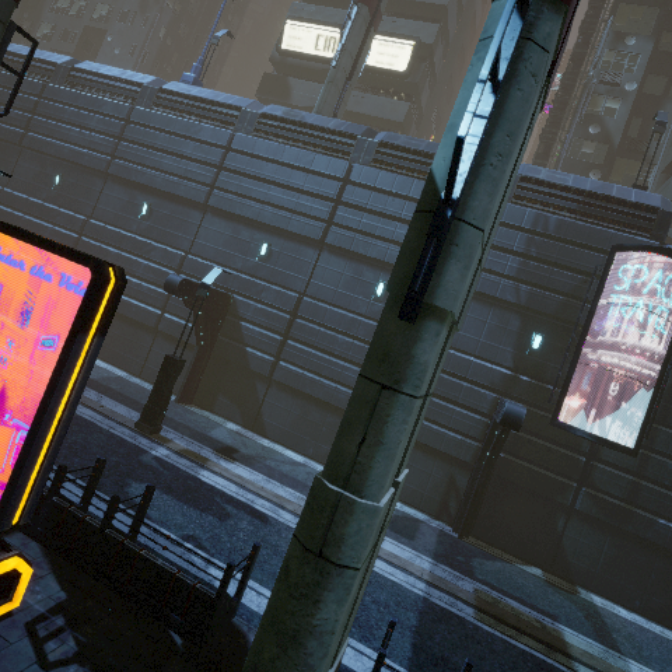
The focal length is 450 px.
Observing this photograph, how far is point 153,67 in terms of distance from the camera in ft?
142

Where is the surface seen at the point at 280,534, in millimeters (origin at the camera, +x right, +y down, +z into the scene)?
(-1311, 4788, 11235)

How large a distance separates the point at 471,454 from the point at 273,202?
13.0m

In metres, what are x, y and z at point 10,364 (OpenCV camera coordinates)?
(-11.21, 0.94, 16.25)

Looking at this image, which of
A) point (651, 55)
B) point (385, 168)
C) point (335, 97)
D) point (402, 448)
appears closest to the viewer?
point (402, 448)

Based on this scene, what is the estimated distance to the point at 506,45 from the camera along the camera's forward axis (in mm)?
4199

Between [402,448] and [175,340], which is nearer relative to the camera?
[402,448]

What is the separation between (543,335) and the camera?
51.3ft

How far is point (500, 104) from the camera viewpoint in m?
4.37

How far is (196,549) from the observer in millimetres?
9409

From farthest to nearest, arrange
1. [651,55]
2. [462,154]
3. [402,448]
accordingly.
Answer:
[651,55] > [402,448] > [462,154]

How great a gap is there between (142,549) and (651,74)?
1425 inches

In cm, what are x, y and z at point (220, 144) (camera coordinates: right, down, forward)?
(-523, -879, 2044)

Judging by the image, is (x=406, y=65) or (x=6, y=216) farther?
(x=406, y=65)

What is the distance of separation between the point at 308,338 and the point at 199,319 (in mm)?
4397

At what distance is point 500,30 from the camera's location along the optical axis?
3.69 metres

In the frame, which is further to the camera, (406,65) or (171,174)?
(406,65)

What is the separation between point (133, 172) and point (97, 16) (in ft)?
112

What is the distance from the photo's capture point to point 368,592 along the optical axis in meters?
10.0

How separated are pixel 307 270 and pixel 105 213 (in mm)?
11019

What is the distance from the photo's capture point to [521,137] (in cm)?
482

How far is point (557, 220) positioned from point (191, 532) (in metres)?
15.2

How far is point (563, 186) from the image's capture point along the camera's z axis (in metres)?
16.4
